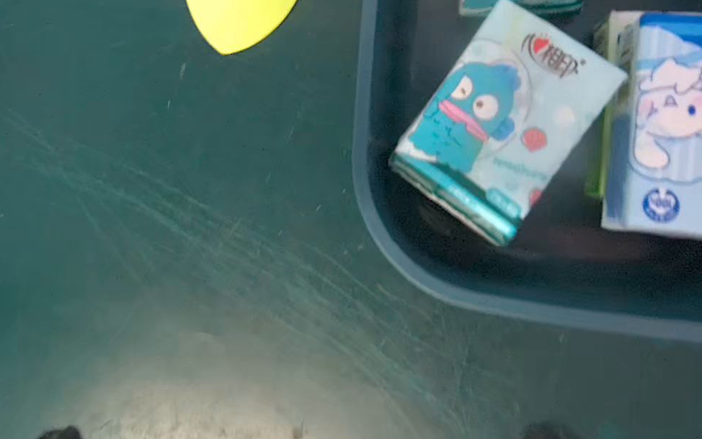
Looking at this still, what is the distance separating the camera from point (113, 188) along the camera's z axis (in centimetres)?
26.1

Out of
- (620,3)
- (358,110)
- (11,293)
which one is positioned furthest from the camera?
(11,293)

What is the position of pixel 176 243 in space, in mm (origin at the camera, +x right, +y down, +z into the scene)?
(-96, 11, 256)

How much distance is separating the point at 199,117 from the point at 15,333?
6.27 inches

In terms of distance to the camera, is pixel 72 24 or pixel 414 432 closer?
pixel 414 432

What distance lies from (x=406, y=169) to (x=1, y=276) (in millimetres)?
245

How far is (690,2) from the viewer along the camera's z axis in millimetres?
239

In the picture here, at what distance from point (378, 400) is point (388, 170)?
10.7 cm

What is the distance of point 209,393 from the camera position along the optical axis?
0.825 feet

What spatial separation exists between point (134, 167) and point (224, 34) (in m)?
0.086

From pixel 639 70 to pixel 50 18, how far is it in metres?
0.305

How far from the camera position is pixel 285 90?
10.02 inches

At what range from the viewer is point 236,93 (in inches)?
10.11

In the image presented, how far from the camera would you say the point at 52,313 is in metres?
0.262

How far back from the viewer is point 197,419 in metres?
0.252

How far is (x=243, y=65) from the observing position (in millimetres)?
257

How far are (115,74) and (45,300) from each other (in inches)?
5.07

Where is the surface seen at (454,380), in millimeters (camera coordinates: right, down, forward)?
(47, 70, 243)

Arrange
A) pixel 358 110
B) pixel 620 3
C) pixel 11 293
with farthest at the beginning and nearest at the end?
pixel 11 293 → pixel 620 3 → pixel 358 110

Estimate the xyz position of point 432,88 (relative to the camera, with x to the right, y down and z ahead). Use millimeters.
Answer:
(40, -63, 248)

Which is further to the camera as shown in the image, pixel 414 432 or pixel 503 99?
pixel 414 432

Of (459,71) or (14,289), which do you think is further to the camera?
(14,289)

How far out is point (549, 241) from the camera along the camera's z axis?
0.243 metres
